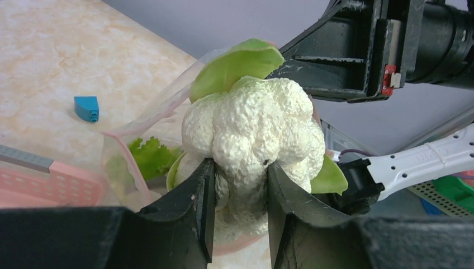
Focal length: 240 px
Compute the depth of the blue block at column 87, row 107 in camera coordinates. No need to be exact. 38 cm
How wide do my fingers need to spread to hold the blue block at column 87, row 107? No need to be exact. 4 cm
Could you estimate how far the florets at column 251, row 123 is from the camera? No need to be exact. 13 cm
